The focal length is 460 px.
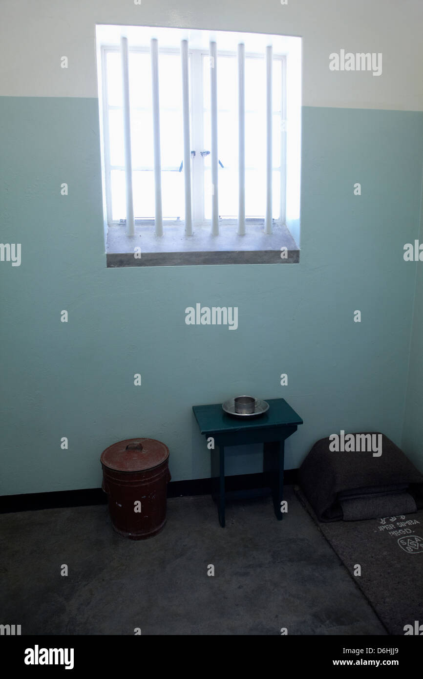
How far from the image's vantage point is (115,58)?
2.96 metres

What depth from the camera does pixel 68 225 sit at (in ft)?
9.02

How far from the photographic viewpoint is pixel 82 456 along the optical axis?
119 inches

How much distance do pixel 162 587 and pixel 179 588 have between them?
8 centimetres

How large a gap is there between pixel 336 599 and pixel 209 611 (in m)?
0.63

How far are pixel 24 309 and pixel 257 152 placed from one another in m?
1.86

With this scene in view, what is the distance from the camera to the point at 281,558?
259cm

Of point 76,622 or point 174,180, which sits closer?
point 76,622

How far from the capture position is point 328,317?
3.14 meters

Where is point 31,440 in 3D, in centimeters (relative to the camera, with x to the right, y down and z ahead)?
(-115, 65, 295)

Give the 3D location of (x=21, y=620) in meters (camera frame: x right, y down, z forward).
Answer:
(-0.89, 1.32, 2.16)

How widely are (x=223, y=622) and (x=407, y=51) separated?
3.44 meters

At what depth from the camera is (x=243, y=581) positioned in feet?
7.95

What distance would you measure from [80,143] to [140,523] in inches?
89.2

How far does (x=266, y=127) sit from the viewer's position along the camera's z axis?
305 centimetres

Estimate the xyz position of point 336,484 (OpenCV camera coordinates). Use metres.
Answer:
(0.77, 0.90, 2.84)

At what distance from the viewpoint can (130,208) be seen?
2.98 metres

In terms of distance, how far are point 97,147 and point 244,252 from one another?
3.54 feet

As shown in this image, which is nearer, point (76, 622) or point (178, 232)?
point (76, 622)

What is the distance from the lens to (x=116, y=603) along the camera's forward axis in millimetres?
2279
